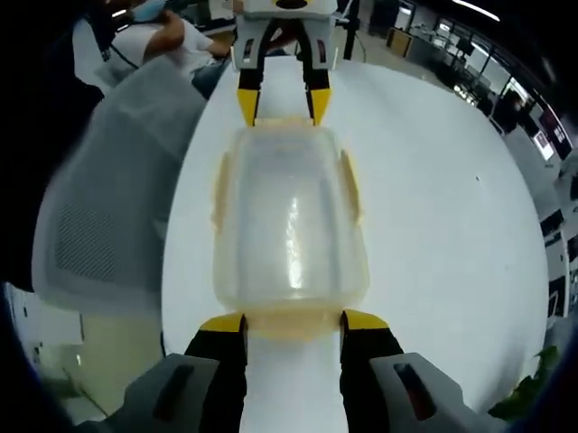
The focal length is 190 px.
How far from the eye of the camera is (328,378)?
15.9cm

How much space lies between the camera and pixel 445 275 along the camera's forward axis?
0.200 m

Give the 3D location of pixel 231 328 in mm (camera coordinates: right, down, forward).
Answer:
(-31, 54, 84)

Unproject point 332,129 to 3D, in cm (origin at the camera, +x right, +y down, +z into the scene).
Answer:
(6.9, -15.7, 29.2)

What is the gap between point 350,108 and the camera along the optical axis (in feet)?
1.055

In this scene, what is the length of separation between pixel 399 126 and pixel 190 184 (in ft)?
1.307

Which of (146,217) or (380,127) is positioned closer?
(146,217)

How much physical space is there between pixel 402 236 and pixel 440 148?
26.0cm

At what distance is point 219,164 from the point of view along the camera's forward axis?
261 mm

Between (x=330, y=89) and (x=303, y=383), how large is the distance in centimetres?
31.5

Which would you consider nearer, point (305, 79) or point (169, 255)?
point (305, 79)

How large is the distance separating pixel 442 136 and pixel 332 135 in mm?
304

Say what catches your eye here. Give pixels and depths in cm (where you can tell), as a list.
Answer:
- white table (452, 234): 22.4 cm
- seated person (153, 36)
- clear plastic food container (291, 225)
- grey mesh chair (108, 198)

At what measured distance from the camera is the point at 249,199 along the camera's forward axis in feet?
0.644

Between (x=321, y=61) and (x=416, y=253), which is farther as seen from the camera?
(x=416, y=253)

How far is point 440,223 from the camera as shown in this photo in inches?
9.07

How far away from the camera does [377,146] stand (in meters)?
0.281

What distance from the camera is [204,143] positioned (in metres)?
0.279
